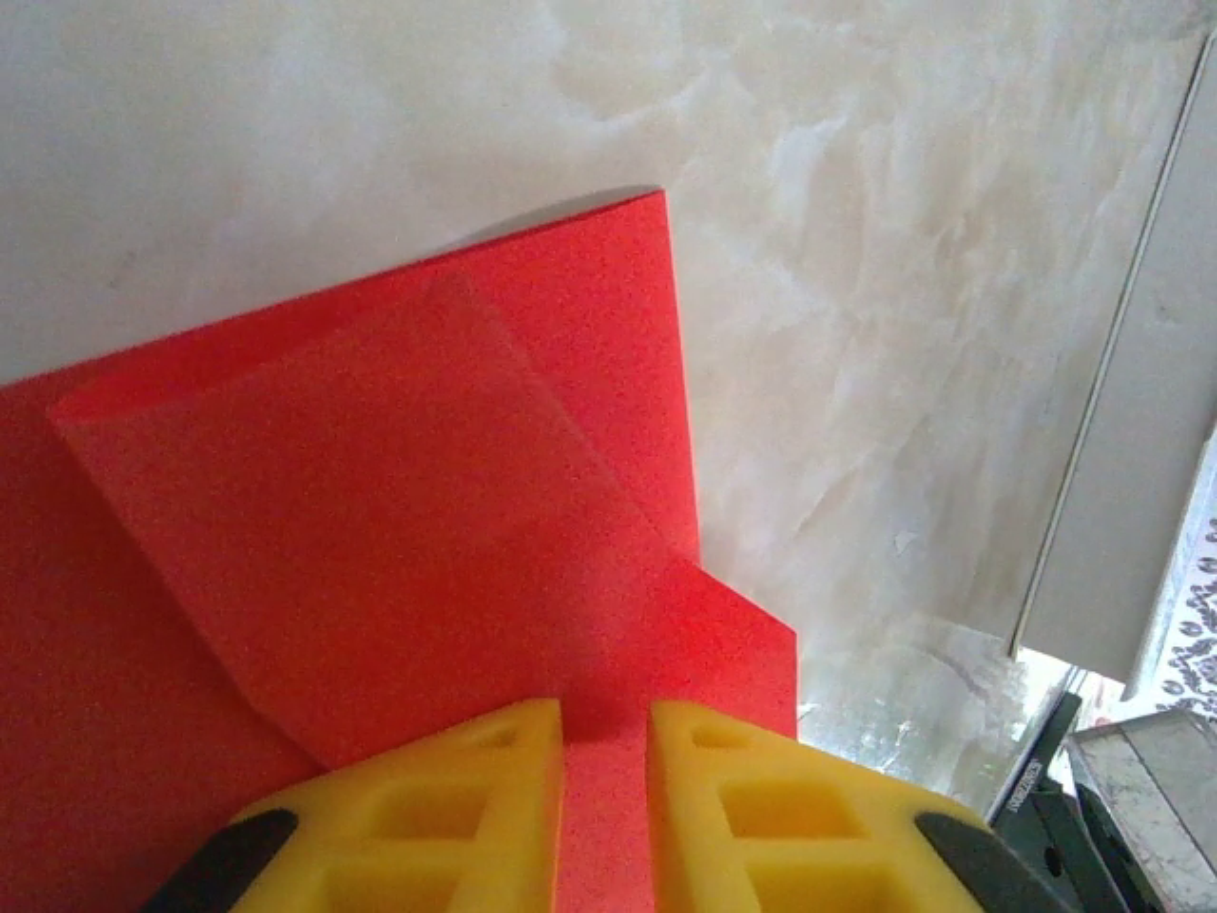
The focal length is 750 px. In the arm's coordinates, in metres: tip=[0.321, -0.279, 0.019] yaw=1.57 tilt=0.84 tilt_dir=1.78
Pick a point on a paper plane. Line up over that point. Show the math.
Paper plane: pixel (381, 531)
Where the gripper would land: (588, 728)
Offset right in the image ≈ -0.026 m
Offset up in the image ≈ 0.034 m
Image right, in the arm's axes = (cos(yaw), sin(yaw)) = (cos(1.57), sin(1.57)) = (0.001, 1.000)
Image up, in the arm's axes = (-sin(yaw), cos(yaw)) = (-1.000, 0.001)
Move = offset right * image right + offset up * image up = -0.026 * (0.001, 1.000) + 0.034 * (-1.000, 0.001) = (-0.034, -0.026) m
New position = tip + move = (0.321, -0.279) + (-0.034, -0.026) = (0.287, -0.305) m
Distance to move = sqrt((-0.034)^2 + (-0.026)^2) = 0.043 m
Lined up before the move (within 0.02 m)? 0.043 >= 0.02, so no
